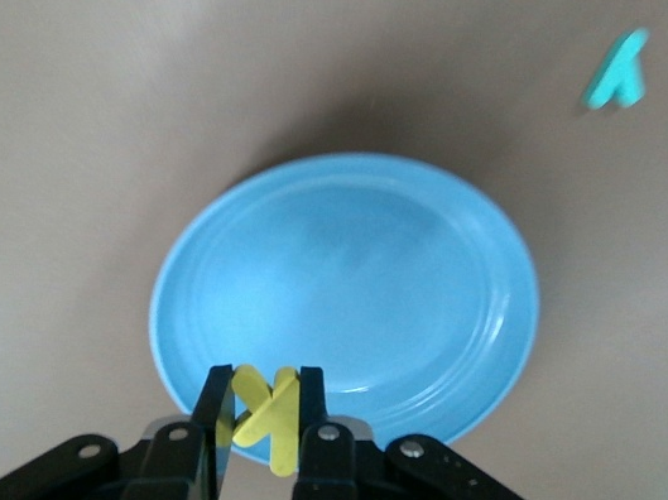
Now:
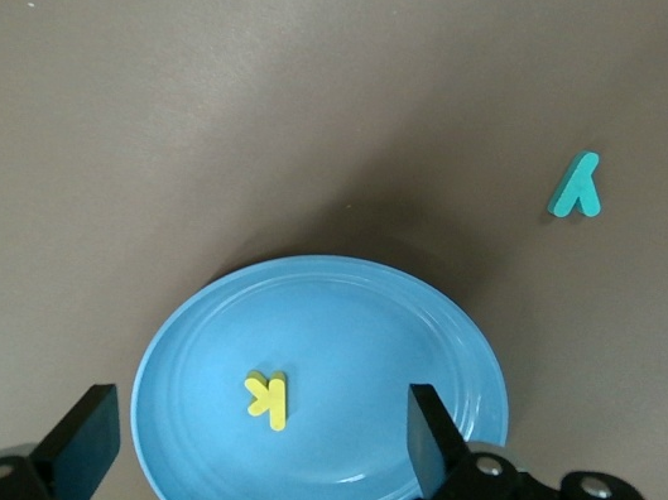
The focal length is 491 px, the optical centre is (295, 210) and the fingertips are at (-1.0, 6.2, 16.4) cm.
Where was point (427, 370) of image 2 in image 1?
[453, 272]
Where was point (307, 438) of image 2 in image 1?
[329, 348]
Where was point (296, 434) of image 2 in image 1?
[317, 344]
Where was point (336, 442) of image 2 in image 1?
[359, 351]
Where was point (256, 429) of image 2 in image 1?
[275, 339]
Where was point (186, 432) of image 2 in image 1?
[205, 349]
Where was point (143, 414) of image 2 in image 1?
[164, 335]
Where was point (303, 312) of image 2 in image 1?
[321, 220]
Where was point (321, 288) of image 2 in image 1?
[336, 194]
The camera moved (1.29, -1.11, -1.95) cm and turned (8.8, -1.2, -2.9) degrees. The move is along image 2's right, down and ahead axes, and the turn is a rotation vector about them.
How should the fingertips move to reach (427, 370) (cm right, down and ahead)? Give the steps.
Match in image 1: (453, 272)
Lens distortion: small
Corrected for the turn = (453, 272) rotated by (-8.8, 1.2, 2.9) degrees = (465, 360)
Shift in x = 465 - 427 = 38 px
Pixels from centre = 465 - 295 = 170 px
Depth = (focal length × move right - pixels from centre × move ahead) / shift = (491 × 1.29 - 170 × (-1.95)) / 38 = (633.39 - (-331.5)) / 38 = 964.89 / 38 = 25.4 cm
Right of the camera = (x - centre x) × depth / focal length = (427 - 295) × 25.4 / 491 = 6.8 cm
Down from the camera = (y - centre y) × depth / focal length = (370 - 210) × 25.4 / 491 = 8.3 cm
Offset = (right, down, depth) - fingertips = (6.8, 8.3, 25.4) - (-1.0, 6.2, 16.4) = (7.8, 2.1, 9.0) cm
Between the fingers? no
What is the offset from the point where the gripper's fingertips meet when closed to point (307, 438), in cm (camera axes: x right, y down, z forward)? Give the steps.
Match in image 1: (329, 348)
Lens distortion: small
Corrected for the turn = (329, 348) rotated by (-8.8, 1.2, 2.9) degrees = (332, 436)
Shift in x = 332 - 307 = 25 px
Pixels from centre = 332 - 295 = 37 px
Depth = (focal length × move right - pixels from centre × move ahead) / shift = (491 × 1.29 - 37 × (-1.95)) / 25 = (633.39 - (-72.15)) / 25 = 705.54 / 25 = 28.2 cm
Right of the camera = (x - centre x) × depth / focal length = (307 - 295) × 28.2 / 491 = 0.7 cm
Down from the camera = (y - centre y) × depth / focal length = (438 - 210) × 28.2 / 491 = 13.1 cm
Offset = (right, down, depth) - fingertips = (0.7, 13.1, 28.2) - (-1.0, 6.2, 16.4) = (1.7, 6.9, 11.8) cm
Between the fingers? no
